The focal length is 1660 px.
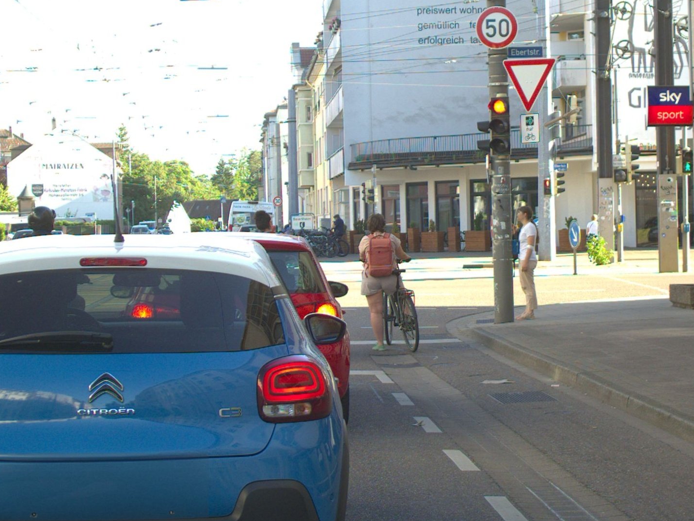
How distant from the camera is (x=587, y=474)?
33.6 ft

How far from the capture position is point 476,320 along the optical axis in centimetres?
2527

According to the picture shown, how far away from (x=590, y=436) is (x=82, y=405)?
21.9ft

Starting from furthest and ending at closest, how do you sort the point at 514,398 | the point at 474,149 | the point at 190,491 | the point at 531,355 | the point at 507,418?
the point at 474,149, the point at 531,355, the point at 514,398, the point at 507,418, the point at 190,491

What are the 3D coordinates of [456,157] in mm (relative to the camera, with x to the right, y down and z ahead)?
(4453, -4139, 67312)

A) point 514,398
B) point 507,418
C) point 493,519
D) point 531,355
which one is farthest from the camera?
point 531,355

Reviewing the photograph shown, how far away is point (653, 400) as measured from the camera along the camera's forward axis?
512 inches

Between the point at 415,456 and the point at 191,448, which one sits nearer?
the point at 191,448

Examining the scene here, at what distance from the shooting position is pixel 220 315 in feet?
19.4

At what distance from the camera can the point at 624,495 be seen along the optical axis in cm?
935

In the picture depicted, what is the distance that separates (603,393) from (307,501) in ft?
29.8

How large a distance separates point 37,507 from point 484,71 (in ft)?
228

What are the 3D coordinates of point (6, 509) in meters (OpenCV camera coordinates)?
(-1.13, 0.82, 5.51)

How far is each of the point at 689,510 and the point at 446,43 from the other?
66060 mm

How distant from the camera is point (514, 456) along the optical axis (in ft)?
36.8

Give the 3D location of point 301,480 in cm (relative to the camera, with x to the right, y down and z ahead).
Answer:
(-15, 74, 563)

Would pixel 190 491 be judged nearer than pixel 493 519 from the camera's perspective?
Yes

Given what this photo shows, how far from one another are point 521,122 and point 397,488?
65.5 metres

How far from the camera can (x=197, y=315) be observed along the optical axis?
5.81 metres

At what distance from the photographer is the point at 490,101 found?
7412cm

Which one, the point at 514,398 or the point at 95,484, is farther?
the point at 514,398

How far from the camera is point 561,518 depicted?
8853mm

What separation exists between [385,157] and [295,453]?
68.4m
